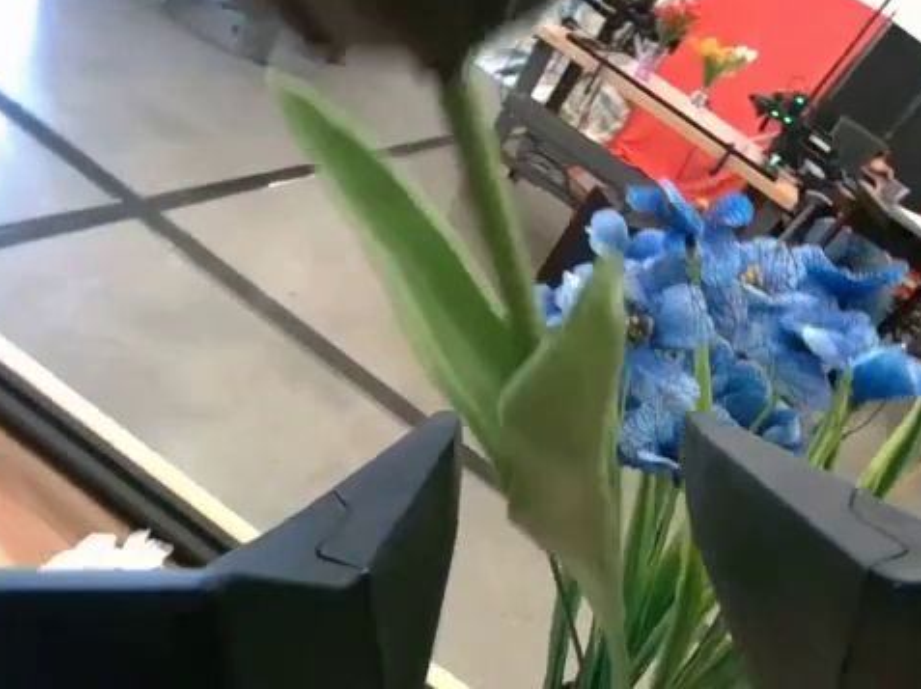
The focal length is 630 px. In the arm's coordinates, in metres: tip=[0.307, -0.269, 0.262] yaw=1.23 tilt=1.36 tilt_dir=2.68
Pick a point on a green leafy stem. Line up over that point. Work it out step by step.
Green leafy stem: pixel (514, 371)
Spot straight below the gripper: (587, 443)
Gap right in the image ≈ -0.017 m
Gap up in the image ≈ 0.006 m
Image right, in the arm's axes = (cos(yaw), sin(yaw)) = (cos(1.23), sin(1.23)) = (0.334, 0.942)
Image up, in the arm's axes = (-sin(yaw), cos(yaw)) = (-0.942, 0.334)
Move = gap right × image right + gap up × image up = -0.017 × (0.334, 0.942) + 0.006 × (-0.942, 0.334) = (-0.011, -0.014) m
Goal = tip + move = (0.307, -0.269) + (-0.011, -0.014) = (0.296, -0.283) m
Length of the move = √((-0.011)² + (-0.014)²) = 0.018 m
Lined up before the move (within 0.02 m)? 0.018 < 0.02, so yes
